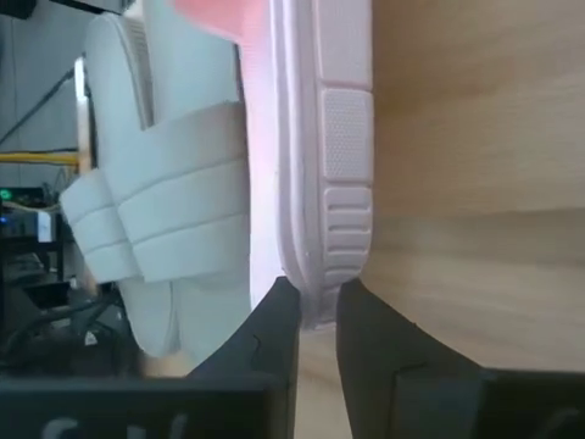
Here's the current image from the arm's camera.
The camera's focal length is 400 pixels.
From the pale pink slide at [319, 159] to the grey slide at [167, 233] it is one hundred twenty-two millimetres.
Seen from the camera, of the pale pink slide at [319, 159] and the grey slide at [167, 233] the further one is the grey slide.
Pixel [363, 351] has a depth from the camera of seventy-seven millimetres.
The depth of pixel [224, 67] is two hundred seven millimetres.
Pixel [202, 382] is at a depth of thirty-five millimetres.
